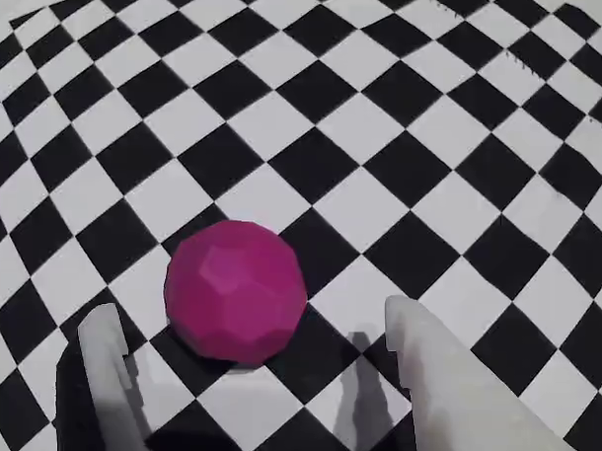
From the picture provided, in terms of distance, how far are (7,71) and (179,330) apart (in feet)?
0.476

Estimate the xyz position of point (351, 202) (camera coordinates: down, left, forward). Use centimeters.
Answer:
(-0.6, -1.4, 15.5)

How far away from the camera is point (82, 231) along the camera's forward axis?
0.151 meters

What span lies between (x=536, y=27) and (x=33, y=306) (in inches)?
8.30

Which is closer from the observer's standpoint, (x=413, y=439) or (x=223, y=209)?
(x=413, y=439)

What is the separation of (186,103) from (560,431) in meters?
0.153

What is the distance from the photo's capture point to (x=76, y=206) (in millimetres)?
154

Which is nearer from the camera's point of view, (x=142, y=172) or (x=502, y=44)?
(x=142, y=172)

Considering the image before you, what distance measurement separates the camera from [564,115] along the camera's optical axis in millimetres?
169

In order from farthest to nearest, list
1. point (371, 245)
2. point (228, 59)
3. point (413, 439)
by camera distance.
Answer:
point (228, 59)
point (371, 245)
point (413, 439)

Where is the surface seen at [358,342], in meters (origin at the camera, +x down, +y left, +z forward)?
(0.030, -0.015, 0.137)

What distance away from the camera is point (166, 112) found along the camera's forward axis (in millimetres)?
169

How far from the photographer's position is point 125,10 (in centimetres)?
19.4

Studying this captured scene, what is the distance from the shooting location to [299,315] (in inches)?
4.75

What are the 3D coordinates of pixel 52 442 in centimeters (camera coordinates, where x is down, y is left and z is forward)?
(6.1, 7.1, 12.3)

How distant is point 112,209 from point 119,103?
0.042 m

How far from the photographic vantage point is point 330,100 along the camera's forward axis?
0.171 m

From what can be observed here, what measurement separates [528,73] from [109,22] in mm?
165

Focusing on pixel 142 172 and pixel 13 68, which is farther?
pixel 13 68

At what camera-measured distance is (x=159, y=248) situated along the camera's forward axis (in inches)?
5.85

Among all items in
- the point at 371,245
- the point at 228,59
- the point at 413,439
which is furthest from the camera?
the point at 228,59

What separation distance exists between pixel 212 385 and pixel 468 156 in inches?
4.00

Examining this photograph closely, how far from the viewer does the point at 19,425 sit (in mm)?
124
